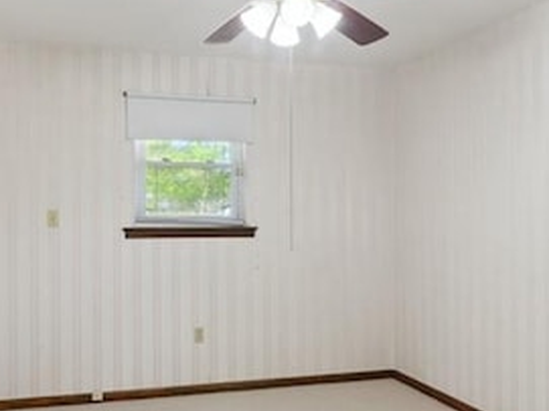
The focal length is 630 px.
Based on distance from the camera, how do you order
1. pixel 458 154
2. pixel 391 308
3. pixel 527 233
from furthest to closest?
pixel 391 308
pixel 458 154
pixel 527 233

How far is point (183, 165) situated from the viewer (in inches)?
175

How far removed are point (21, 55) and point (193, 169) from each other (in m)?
1.36

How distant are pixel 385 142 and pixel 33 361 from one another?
117 inches

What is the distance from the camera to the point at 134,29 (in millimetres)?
3770

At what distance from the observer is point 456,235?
4.13 metres

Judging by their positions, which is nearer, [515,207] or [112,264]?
[515,207]

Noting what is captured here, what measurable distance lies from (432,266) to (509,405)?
111 cm

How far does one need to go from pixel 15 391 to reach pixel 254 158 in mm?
2249

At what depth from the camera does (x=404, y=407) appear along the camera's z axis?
405cm

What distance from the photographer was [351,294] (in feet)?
15.7

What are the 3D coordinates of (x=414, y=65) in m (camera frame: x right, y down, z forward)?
(1.01, -1.02, 4.61)

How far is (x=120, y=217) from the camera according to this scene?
4252 mm

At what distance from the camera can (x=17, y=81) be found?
13.4ft

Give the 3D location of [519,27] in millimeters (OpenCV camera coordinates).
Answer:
(1355, -987, 3525)

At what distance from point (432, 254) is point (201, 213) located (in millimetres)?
1655

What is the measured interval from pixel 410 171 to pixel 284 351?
1.62m

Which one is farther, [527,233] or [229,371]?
[229,371]

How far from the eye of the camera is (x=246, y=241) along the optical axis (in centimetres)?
453

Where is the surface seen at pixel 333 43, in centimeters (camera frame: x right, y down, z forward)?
(38, -107, 418)

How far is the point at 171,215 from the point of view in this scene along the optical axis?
4.43 metres

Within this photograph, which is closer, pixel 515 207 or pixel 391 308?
pixel 515 207

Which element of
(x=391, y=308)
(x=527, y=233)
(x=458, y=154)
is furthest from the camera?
(x=391, y=308)
